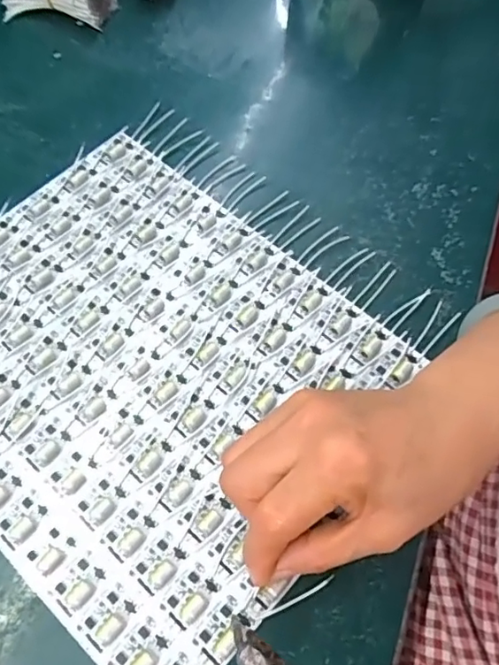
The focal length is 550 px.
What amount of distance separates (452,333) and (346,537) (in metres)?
0.16

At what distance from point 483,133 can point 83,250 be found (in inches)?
11.88

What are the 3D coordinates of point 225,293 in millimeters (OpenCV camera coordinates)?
(-16, -24, 345)

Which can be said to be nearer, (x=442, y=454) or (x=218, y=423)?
(x=442, y=454)

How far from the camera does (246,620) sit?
0.864 ft

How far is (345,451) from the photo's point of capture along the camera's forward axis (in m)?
0.22

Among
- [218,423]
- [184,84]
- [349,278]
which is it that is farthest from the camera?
[184,84]

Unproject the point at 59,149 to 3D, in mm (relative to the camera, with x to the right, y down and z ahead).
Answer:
(-139, -133, 396)

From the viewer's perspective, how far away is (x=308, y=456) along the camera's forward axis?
8.98 inches

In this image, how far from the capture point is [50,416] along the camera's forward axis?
301 mm

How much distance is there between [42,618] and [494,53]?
519 mm

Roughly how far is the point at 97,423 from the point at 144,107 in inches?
9.93

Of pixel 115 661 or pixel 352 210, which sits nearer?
pixel 115 661

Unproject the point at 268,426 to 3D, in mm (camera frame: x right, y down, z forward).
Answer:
(8, 44, 256)

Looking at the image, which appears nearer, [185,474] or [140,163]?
[185,474]

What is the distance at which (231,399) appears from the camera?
31.5 centimetres

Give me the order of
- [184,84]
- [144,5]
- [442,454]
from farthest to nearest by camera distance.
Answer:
[144,5], [184,84], [442,454]

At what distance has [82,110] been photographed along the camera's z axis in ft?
1.37

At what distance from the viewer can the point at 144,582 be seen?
0.27m

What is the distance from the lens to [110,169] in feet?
1.28

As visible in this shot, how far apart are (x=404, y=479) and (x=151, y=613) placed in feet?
0.46

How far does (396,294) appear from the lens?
35.8cm

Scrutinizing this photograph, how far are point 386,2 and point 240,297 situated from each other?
35.1cm
